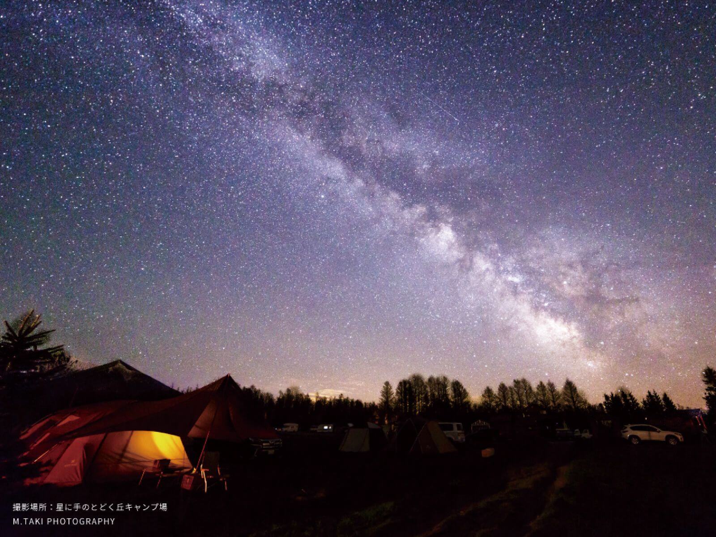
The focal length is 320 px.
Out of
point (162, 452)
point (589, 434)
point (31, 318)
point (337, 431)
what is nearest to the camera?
point (162, 452)

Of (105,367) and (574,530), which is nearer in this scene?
(574,530)

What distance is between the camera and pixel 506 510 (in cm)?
743

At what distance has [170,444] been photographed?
496 inches

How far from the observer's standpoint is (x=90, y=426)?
839 cm

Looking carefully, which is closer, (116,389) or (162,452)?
(162,452)

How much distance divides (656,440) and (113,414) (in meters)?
30.7

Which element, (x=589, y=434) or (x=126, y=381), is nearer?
(x=126, y=381)

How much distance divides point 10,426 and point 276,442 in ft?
44.7

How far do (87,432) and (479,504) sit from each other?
405 inches

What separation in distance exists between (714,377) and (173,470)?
9316 centimetres

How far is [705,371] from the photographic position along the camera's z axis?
64.1m

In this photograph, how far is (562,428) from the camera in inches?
2156

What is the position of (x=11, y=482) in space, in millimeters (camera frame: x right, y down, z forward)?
(-10450, 6464, 9578)

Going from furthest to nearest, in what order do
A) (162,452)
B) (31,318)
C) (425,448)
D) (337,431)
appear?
(337,431) → (425,448) → (31,318) → (162,452)

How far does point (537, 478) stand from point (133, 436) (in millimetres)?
14667

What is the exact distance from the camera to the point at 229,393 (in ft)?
34.4

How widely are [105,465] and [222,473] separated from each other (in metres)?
4.03

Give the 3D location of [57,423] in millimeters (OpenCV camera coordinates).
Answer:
(-12716, 6552, 13406)

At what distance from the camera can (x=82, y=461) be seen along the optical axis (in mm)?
10656

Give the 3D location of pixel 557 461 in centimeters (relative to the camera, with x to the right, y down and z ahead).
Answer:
(959, 927, 1523)

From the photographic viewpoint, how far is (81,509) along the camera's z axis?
826 cm

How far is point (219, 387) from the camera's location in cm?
1014
